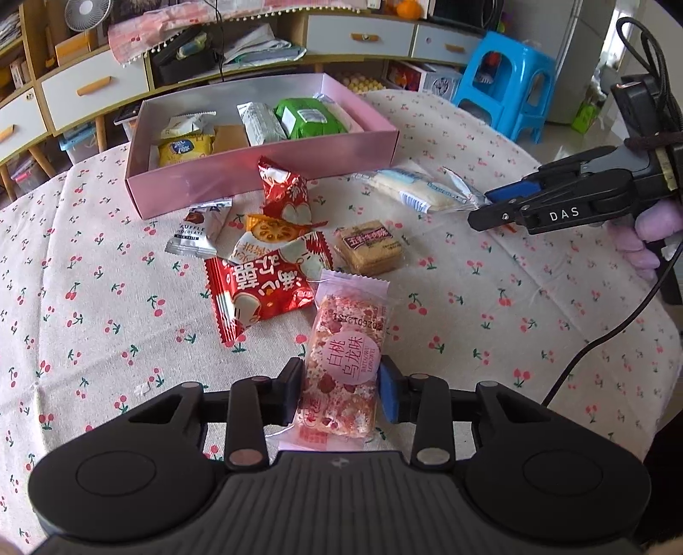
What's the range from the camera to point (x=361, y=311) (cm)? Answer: 15.7
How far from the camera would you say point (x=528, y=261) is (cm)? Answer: 25.3
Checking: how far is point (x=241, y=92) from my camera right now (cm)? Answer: 34.4
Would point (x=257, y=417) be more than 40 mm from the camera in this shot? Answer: Yep
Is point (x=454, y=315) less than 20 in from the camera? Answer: Yep
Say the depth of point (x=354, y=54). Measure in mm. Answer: 968
